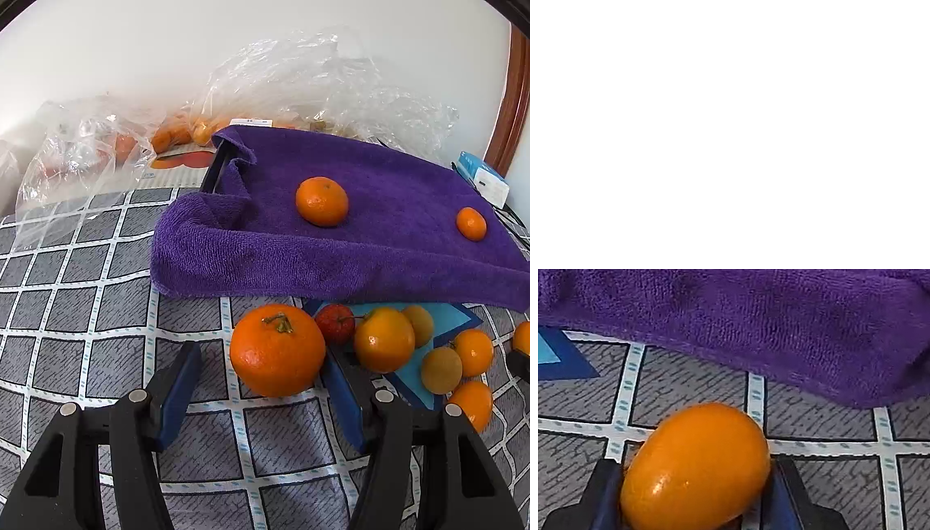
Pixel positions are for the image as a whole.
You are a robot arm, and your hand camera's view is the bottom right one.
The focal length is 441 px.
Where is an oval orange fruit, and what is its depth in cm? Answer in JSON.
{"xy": [696, 481], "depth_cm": 10.0}
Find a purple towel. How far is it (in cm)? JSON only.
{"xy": [653, 275], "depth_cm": 13.9}
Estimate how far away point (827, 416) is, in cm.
13.7
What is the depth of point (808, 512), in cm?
9.1
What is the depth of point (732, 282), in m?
0.133
